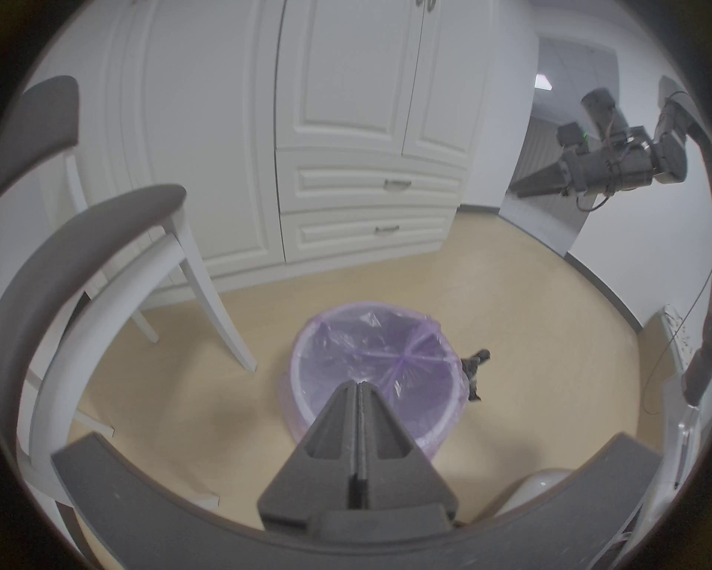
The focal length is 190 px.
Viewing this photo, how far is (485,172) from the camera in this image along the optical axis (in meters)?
1.474

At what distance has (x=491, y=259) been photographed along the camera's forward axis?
1.025 m

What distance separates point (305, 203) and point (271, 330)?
1.284 feet

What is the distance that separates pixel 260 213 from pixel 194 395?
0.523 metres

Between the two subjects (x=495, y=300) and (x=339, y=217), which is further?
(x=495, y=300)

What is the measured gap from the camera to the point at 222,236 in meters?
0.492

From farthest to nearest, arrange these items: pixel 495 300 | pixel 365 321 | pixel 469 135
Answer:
pixel 495 300
pixel 469 135
pixel 365 321

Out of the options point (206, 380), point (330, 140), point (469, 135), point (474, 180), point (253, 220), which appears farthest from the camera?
point (474, 180)

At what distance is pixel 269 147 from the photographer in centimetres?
39.7

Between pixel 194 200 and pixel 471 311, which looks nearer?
pixel 194 200

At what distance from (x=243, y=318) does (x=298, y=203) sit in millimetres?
393

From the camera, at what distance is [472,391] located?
14.02 inches

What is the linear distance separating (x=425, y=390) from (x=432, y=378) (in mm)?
21

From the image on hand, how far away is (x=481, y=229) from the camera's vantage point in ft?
4.631

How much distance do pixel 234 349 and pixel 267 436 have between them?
20.2 cm

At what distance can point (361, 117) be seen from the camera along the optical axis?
43.3 centimetres

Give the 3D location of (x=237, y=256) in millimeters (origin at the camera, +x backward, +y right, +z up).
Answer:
(-555, -379, 95)

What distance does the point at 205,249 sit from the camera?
48.7cm

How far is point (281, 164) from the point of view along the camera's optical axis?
44.0cm

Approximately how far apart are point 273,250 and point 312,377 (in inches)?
18.97

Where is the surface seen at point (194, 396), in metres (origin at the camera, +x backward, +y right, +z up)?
(-0.347, -0.399, -0.274)

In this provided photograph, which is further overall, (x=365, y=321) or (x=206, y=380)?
(x=206, y=380)

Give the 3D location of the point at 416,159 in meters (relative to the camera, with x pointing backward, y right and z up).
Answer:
(-0.581, 0.212, 0.442)
